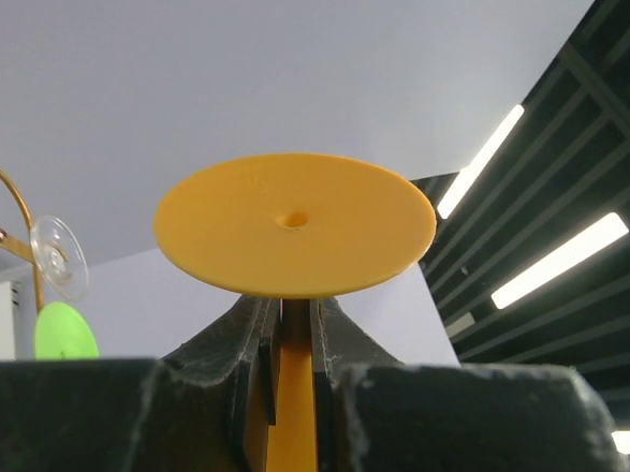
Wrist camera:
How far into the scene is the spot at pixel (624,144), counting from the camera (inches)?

It's 62.5 in away.

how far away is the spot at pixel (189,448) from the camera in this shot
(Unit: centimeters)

3.8 cm.

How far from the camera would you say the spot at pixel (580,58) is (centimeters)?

Close to 162.2 cm.

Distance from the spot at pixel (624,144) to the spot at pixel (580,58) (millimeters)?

It comes to 374 mm.

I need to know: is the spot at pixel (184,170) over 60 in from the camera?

no

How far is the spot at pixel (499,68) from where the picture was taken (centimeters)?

It's about 84.1 cm away.

